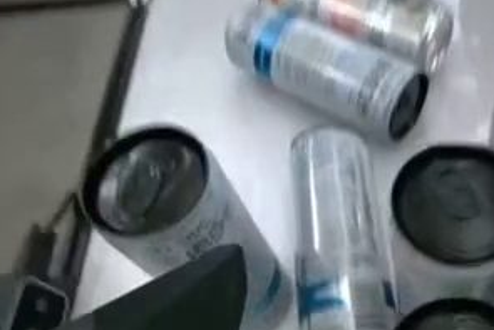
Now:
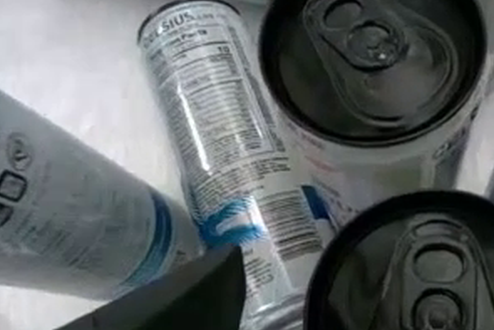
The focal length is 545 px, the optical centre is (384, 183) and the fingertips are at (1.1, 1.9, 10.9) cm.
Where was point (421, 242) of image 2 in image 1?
[461, 328]
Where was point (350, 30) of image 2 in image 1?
[451, 191]
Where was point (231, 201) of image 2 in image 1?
[330, 278]
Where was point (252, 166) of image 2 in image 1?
[350, 256]
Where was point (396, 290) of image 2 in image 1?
out of view
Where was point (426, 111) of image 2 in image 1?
[483, 251]
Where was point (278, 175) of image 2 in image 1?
[368, 268]
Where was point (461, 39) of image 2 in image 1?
out of view
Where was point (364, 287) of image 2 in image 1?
out of view
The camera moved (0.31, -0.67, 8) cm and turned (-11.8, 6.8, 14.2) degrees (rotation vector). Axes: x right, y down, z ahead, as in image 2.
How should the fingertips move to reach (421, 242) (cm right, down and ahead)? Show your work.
In image 1: (461, 328)
Lens distortion: small
Corrected for the turn = (461, 328) rotated by (11.8, -6.8, -14.2) degrees = (413, 198)
Parallax in y = 198 − 242 = -44 px
Pixels from centre = 198 − 183 = 15 px
Depth = (focal length × move down − pixels from centre × move ahead) ÷ parallax = (545 × (-0.67) − 15 × 8) ÷ (-44) = (-365.15 − 120) ÷ (-44) = -485.15 ÷ (-44) = 11.0 cm
Right of the camera = (x − centre x) × depth ÷ focal length = (421 − 384) × 11.0 ÷ 545 = 0.7 cm
Down from the camera = (y − centre y) × depth ÷ focal length = (242 − 183) × 11.0 ÷ 545 = 1.2 cm
Offset = (right, down, depth) − fingertips = (0.7, 1.2, 11.0) − (1.1, 1.9, 10.9) = (-0.4, -0.7, 0.1) cm
Would the fingertips close on that exact spot? yes
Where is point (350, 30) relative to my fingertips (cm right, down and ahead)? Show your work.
In image 1: (451, 191)
Lens distortion: small
Corrected for the turn = (451, 191) rotated by (11.8, -6.8, -14.2) degrees = (373, 70)
Parallax in y = 70 − 30 = 40 px
Pixels from centre = 70 − 183 = -113 px
Depth = (focal length × move down − pixels from centre × move ahead) ÷ parallax = (545 × (-0.67) − (-113) × 8) ÷ 40 = (-365.15 − (-904)) ÷ 40 = 538.85 ÷ 40 = 13.5 cm
Right of the camera = (x − centre x) × depth ÷ focal length = (350 − 384) × 13.5 ÷ 545 = -0.8 cm
Down from the camera = (y − centre y) × depth ÷ focal length = (30 − 183) × 13.5 ÷ 545 = -3.8 cm
Offset = (right, down, depth) − fingertips = (-0.8, -3.8, 13.5) − (1.1, 1.9, 10.9) = (-1.9, -5.7, 2.6) cm
Would the fingertips close on that exact spot? no
